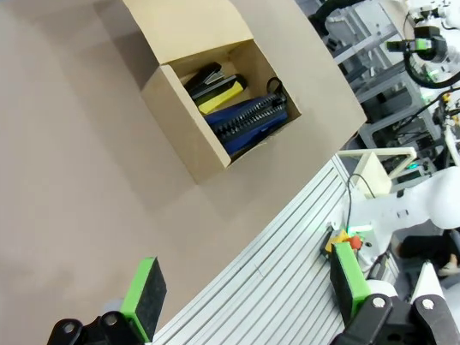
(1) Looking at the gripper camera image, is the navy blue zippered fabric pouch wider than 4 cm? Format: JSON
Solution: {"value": true}
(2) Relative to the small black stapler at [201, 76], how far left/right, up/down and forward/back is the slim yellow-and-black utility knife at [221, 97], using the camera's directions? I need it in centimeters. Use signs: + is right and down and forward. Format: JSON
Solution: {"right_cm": 3.6, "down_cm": 3.5, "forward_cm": 2.3}
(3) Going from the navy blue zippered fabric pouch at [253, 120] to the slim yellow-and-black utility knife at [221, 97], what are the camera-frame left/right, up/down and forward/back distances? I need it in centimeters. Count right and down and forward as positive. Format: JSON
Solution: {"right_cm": -5.8, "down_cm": -5.9, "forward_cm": 8.8}
